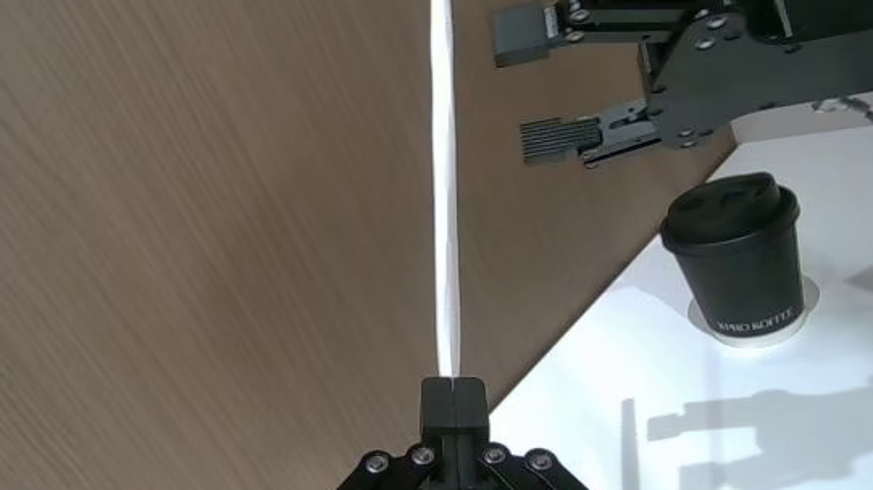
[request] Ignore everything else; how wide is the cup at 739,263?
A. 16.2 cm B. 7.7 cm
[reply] B.
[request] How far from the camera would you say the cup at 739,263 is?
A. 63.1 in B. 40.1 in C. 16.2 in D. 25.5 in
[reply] C.
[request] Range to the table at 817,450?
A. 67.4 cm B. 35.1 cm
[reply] B.
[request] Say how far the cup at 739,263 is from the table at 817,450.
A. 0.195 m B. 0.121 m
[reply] B.
